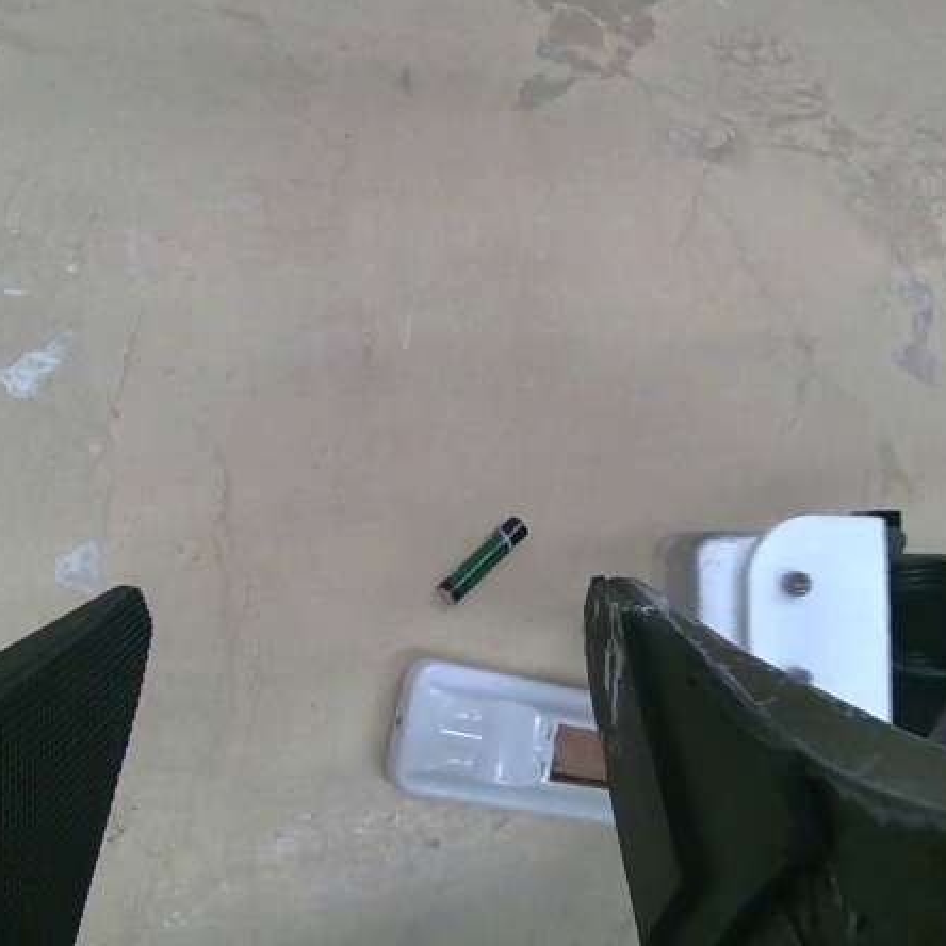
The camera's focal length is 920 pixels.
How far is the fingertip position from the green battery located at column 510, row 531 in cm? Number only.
22.0

